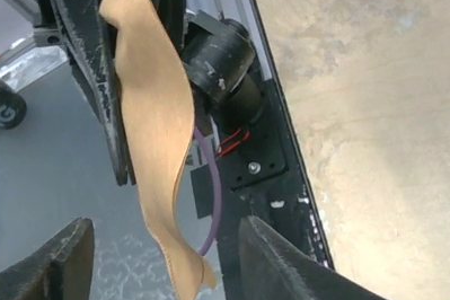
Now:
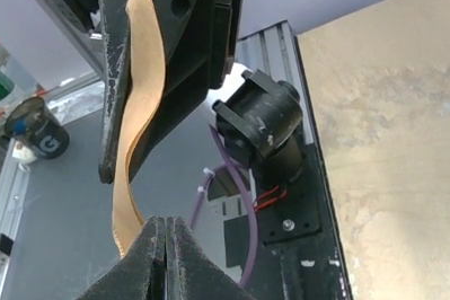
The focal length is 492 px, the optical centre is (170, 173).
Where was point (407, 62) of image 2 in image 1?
out of view
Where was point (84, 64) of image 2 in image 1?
[28, 25]
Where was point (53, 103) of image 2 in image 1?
[5, 69]
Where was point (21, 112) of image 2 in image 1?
out of view
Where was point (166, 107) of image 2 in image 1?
moved
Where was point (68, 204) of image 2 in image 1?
[34, 173]
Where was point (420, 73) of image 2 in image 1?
out of view
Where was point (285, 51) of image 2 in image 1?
out of view
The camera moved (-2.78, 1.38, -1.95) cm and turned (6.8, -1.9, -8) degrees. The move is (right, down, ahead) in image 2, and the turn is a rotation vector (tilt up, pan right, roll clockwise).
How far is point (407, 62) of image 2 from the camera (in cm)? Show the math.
Match in image 1: out of view, so can't triangulate
Depth by eye ≈ 62.0 cm
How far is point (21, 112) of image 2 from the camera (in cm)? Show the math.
Match in image 1: out of view, so can't triangulate
Depth by eye ≈ 85.8 cm
